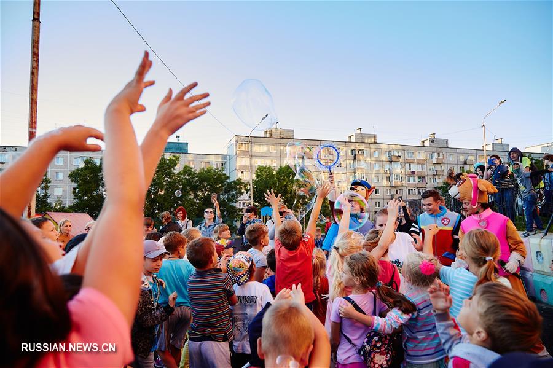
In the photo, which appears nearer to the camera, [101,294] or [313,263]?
[101,294]

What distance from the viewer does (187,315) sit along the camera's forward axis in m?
4.38

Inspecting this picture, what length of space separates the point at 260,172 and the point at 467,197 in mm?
48307

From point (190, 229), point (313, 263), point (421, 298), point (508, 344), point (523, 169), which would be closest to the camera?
point (508, 344)

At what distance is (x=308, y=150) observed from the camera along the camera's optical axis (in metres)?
10.6

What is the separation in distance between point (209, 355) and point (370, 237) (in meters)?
2.31

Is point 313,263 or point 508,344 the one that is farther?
point 313,263

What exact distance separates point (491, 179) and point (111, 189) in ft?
42.7

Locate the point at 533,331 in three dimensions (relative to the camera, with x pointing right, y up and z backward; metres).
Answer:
(1.40, -0.81, -1.99)

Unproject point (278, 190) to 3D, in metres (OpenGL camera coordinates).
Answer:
(0.22, -0.86, -51.00)

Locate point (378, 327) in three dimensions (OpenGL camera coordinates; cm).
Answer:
(82, -115, -293)

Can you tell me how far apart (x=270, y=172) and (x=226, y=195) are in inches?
289

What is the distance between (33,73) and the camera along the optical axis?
9.66 m

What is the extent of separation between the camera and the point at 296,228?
13.9ft

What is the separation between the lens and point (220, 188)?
47.7m

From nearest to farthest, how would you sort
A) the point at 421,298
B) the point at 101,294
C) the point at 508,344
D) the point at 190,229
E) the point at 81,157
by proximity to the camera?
the point at 101,294 → the point at 508,344 → the point at 421,298 → the point at 190,229 → the point at 81,157

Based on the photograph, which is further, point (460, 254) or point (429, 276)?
point (460, 254)

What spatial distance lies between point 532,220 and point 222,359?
9305mm

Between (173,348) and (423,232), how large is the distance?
3.86 meters

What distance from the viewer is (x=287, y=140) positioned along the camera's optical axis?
7362cm

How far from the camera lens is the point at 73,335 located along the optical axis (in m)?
0.87

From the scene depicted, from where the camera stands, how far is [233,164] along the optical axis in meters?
71.4

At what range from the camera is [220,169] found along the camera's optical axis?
164 ft
